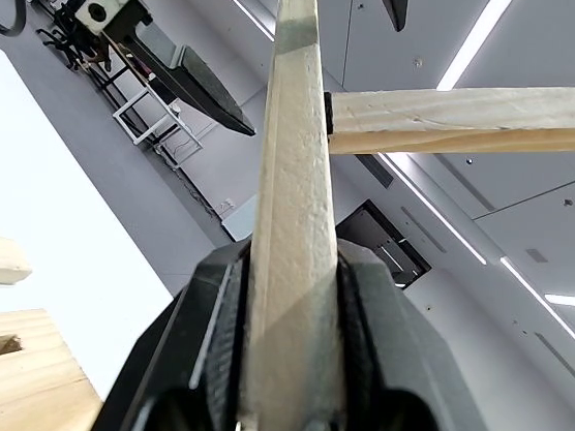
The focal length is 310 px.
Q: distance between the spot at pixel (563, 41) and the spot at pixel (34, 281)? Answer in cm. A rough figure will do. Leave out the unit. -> 247
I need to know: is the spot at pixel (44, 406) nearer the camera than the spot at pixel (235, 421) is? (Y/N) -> N
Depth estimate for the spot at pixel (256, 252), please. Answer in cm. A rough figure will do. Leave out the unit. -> 8
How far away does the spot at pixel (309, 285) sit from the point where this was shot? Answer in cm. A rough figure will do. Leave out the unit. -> 7
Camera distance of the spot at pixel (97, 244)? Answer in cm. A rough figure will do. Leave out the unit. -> 42
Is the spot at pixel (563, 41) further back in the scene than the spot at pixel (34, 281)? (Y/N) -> Y
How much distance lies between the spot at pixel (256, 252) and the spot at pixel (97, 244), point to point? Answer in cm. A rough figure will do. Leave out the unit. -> 42
